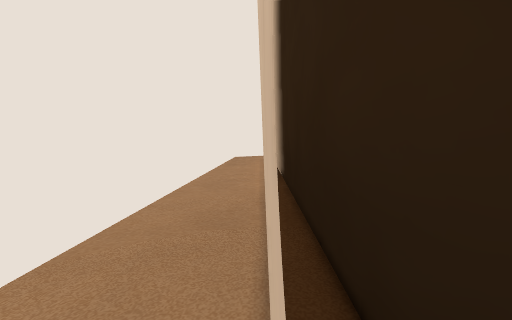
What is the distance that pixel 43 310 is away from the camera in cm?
45.1

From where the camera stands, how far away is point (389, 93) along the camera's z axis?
11.06 inches

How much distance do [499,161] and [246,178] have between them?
72.69 inches

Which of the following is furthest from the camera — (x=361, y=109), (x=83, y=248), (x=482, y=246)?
(x=83, y=248)

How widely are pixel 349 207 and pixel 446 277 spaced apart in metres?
0.228

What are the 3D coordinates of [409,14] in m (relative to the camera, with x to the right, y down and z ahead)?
(0.153, -0.145, 0.238)

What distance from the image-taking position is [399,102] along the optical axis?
26.1 cm

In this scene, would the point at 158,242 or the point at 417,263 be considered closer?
the point at 417,263

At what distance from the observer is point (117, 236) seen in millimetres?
810

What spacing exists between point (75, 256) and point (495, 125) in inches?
35.12

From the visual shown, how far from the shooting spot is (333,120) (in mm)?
505

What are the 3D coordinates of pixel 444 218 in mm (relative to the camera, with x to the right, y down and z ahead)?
(160, 50, 202)

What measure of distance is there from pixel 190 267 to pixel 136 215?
0.588 metres

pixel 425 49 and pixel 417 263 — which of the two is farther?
pixel 417 263

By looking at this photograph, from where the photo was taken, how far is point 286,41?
1.310 m

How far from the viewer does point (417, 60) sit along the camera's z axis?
0.229 m

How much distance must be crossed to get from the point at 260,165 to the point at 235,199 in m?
1.746

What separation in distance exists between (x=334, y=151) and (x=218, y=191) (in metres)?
1.087

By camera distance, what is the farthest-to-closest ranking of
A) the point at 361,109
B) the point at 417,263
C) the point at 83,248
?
1. the point at 83,248
2. the point at 361,109
3. the point at 417,263

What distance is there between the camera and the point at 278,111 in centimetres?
214.9

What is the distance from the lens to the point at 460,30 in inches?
7.04

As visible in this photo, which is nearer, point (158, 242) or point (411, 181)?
point (411, 181)

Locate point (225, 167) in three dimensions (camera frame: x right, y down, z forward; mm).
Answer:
(-375, 92, 2933)
